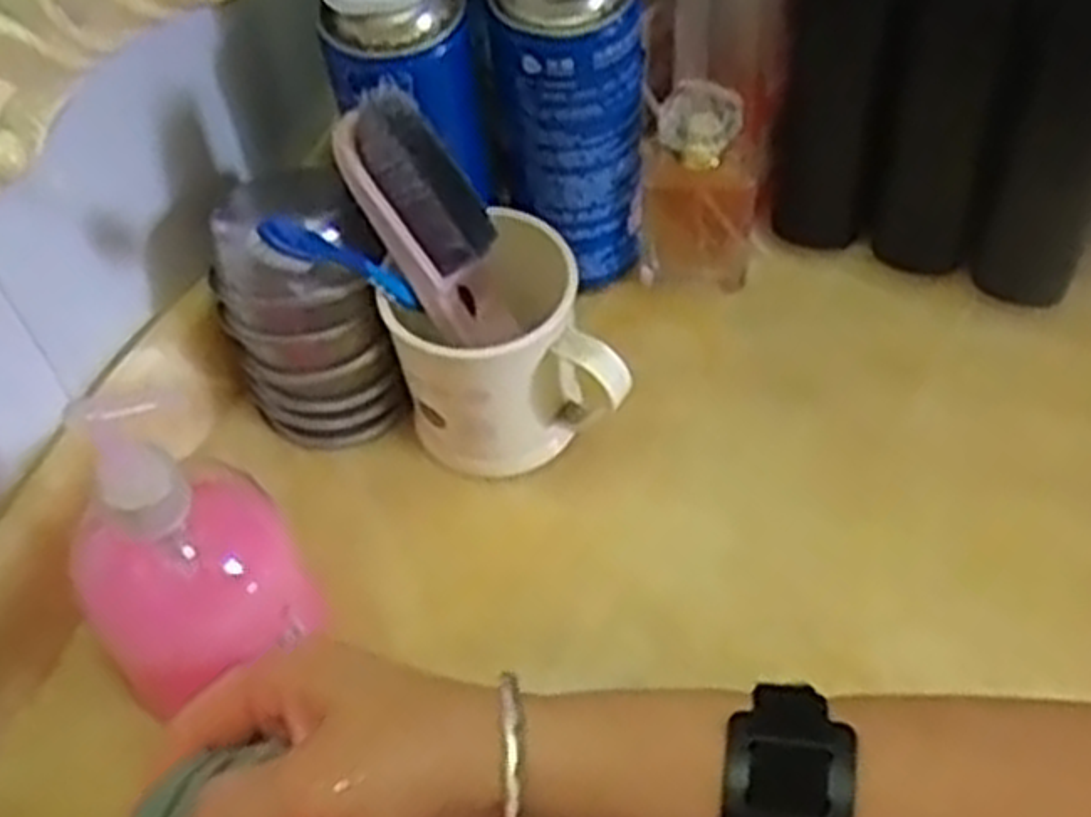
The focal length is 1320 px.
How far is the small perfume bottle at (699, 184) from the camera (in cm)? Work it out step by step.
Edge pixels: (703, 79), (698, 279)
Physical size ≈ 9.5 cm
Size in pixels = √((703 − 698)² + (279 − 79)²) = 200 px
Depth = focal length × physical size / size in pixels = 1320 × 9.5 / 200 = 62.7 cm
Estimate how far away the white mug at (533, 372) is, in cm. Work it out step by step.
Edge pixels: (490, 207), (588, 412)
Physical size ≈ 10.2 cm
Size in pixels = √((588 − 490)² + (412 − 207)²) = 227 px
Depth = focal length × physical size / size in pixels = 1320 × 10.2 / 227 = 59.3 cm
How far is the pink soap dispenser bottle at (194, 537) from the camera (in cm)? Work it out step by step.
Edge pixels: (83, 399), (246, 662)
Physical size ≈ 11.8 cm
Size in pixels = √((246 − 83)² + (662 − 399)²) = 309 px
Depth = focal length × physical size / size in pixels = 1320 × 11.8 / 309 = 50.4 cm
